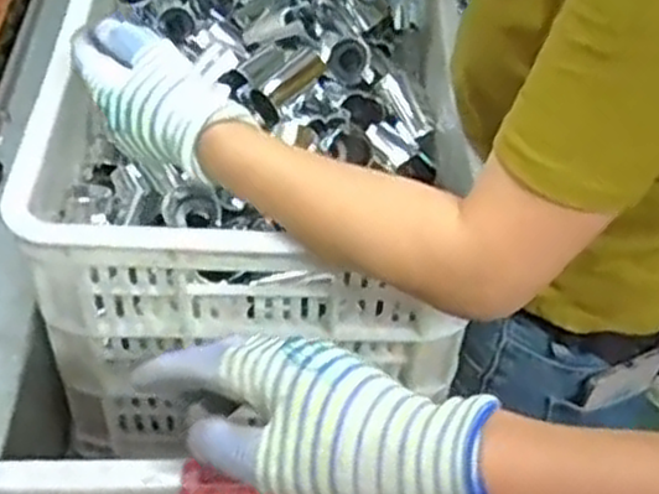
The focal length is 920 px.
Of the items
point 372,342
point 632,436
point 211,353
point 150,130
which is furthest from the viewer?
point 372,342

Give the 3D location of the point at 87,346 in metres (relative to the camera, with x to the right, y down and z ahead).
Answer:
(-0.191, 0.079, 0.738)

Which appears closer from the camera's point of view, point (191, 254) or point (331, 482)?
point (331, 482)

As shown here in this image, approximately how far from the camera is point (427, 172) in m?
0.804

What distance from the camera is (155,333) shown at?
0.723m

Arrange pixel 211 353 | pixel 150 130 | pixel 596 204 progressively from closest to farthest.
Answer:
pixel 211 353 → pixel 596 204 → pixel 150 130

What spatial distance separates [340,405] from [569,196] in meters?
0.196

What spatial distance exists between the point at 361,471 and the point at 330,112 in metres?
0.464

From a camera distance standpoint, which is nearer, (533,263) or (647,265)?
(533,263)

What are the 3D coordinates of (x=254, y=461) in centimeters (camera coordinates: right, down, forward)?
(-3.6, 10.3, 44.7)

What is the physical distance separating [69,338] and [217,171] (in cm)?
20.0

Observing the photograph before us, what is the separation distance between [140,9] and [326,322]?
16.20 inches

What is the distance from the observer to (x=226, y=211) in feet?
2.467

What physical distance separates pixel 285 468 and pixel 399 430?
0.188ft

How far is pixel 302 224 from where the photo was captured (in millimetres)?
612

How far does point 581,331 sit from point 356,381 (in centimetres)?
33.2

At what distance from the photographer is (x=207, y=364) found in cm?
47.4

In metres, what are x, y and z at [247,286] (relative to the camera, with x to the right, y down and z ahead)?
(-0.062, 0.030, 0.699)

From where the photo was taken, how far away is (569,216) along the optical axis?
1.727 ft

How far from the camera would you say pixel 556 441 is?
41.7cm

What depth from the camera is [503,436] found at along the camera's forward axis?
0.425m

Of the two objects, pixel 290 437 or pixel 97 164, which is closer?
pixel 290 437

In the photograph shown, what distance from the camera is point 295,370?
1.478 ft
